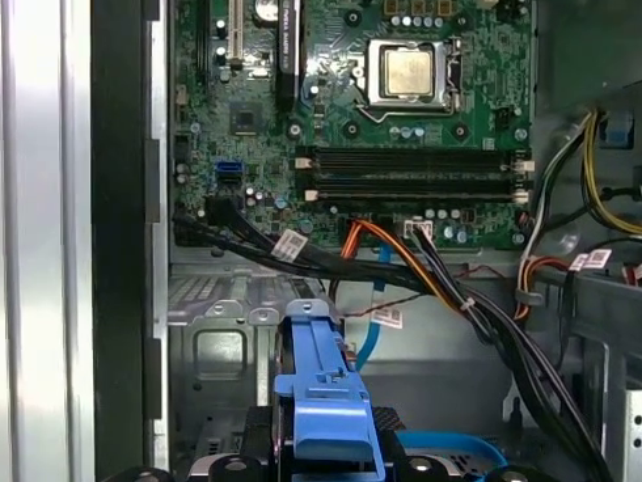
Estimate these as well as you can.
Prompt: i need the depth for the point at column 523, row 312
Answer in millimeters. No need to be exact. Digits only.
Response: 347

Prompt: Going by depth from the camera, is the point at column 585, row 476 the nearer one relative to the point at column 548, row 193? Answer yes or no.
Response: Yes.

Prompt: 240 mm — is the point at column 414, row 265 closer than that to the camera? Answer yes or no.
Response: No.

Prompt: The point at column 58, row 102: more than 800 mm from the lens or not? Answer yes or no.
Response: No.

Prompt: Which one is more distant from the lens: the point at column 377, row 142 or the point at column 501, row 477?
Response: point at column 377, row 142

